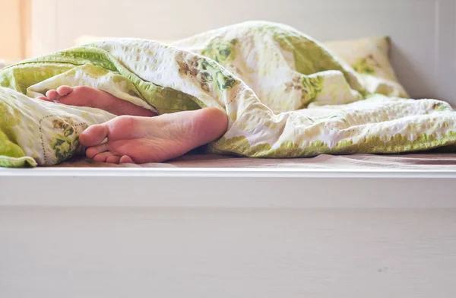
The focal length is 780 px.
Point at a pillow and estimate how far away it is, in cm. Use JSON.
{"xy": [349, 54], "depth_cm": 168.5}
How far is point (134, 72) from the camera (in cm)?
99.5
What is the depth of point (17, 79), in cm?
98.5
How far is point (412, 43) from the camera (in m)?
1.84
